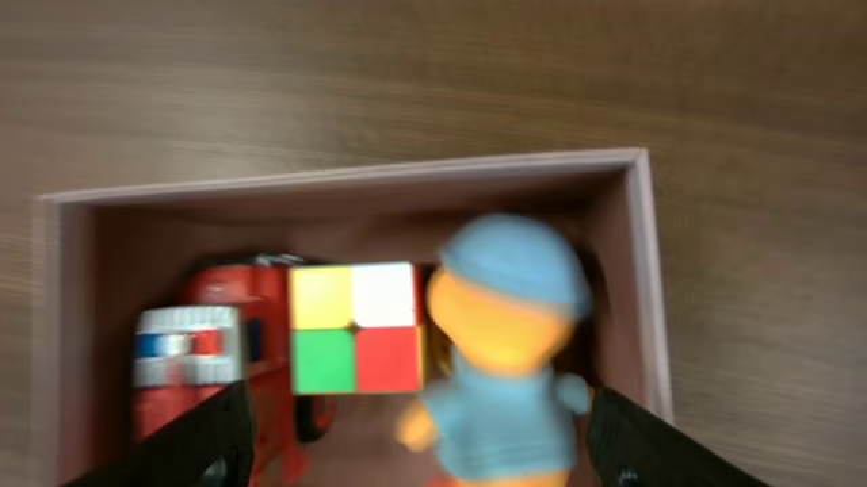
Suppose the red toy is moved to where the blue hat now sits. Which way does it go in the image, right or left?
Right
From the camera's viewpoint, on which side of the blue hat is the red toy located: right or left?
Left
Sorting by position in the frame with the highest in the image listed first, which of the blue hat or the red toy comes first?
The blue hat
